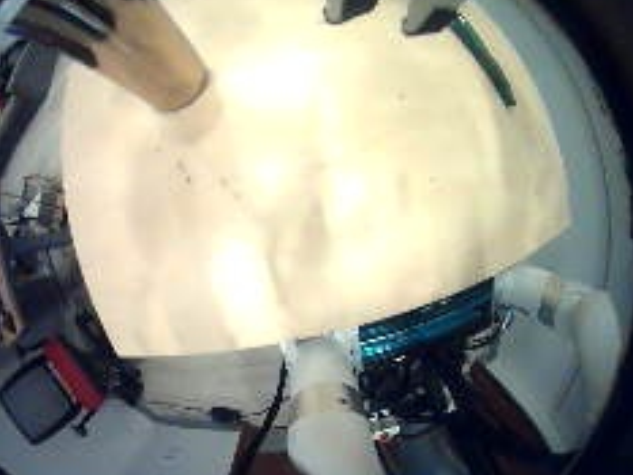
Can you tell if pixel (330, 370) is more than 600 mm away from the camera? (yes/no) No
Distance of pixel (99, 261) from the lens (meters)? About 0.236 m.
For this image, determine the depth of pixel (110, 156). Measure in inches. That's 8.6 in.
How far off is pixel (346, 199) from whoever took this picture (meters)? Around 0.277 m.
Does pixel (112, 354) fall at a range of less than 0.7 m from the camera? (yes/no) No
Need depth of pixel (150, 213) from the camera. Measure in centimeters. 24.3 cm, roughly.
